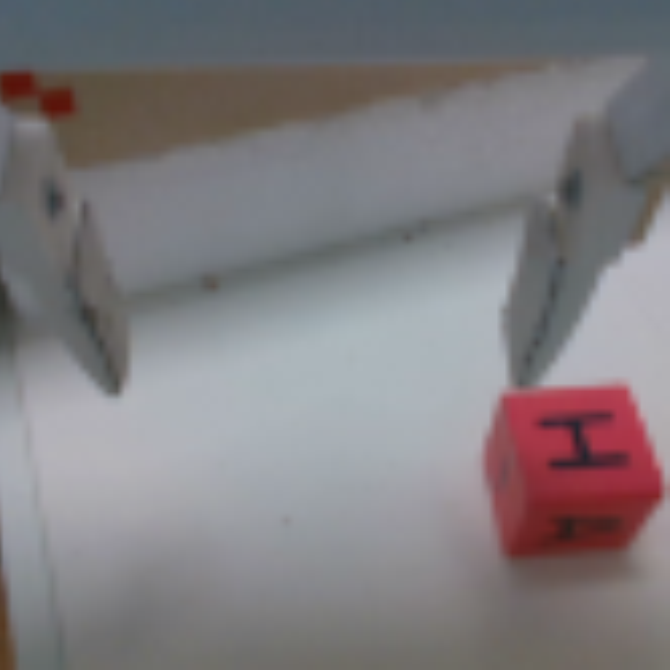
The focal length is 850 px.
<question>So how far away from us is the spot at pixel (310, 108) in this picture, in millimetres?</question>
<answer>It's 253 millimetres away.</answer>
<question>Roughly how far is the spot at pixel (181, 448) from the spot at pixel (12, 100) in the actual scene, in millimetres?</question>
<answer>About 107 millimetres apart.</answer>
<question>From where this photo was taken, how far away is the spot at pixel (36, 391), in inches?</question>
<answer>About 10.5 inches.</answer>
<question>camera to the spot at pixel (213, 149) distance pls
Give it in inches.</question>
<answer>Its depth is about 9.9 inches.</answer>
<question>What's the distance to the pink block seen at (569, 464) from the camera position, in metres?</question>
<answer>The depth is 0.216 metres.</answer>
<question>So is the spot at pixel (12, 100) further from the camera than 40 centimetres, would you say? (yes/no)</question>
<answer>No.</answer>
